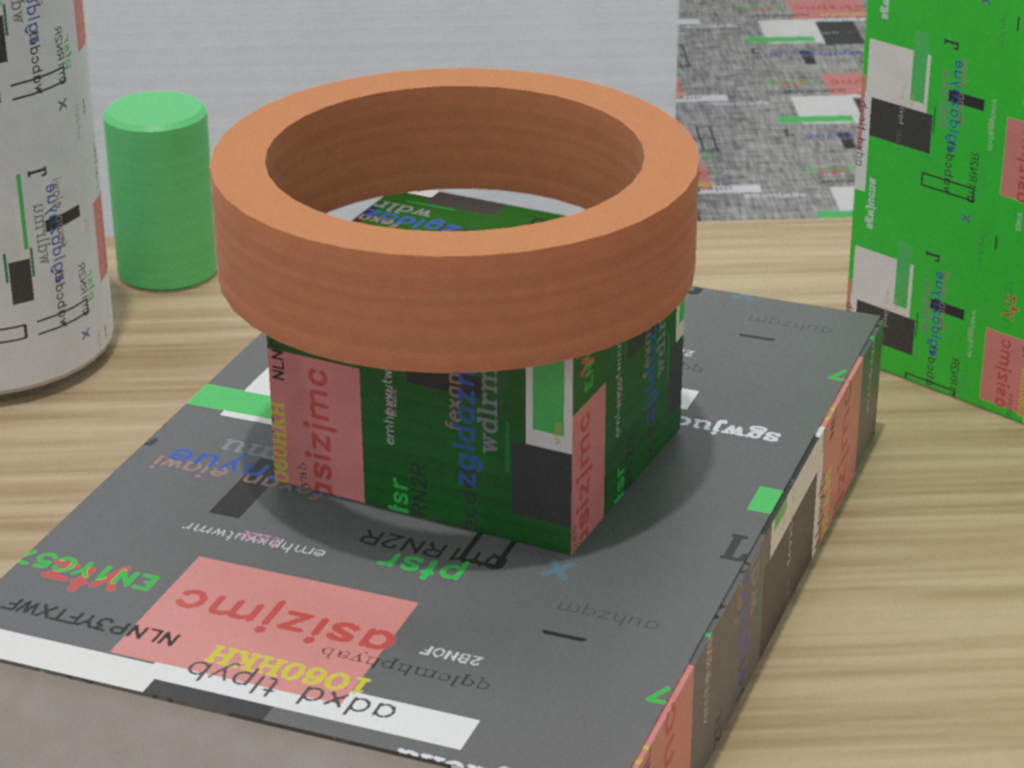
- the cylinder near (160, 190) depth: 25.0 inches.
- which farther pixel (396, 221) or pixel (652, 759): Pixel (396, 221).
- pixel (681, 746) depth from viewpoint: 17.3 inches.
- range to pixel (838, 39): 115.7 inches.
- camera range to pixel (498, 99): 19.8 inches.
